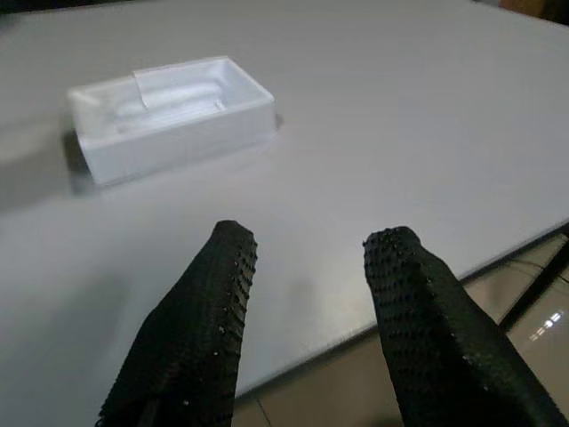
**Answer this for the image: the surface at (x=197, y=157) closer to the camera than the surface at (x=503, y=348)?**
No.

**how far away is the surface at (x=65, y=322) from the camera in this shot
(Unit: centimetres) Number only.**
17.5

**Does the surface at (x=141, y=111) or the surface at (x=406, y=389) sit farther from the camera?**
surface at (x=141, y=111)

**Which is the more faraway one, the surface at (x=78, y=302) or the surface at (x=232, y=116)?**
surface at (x=232, y=116)

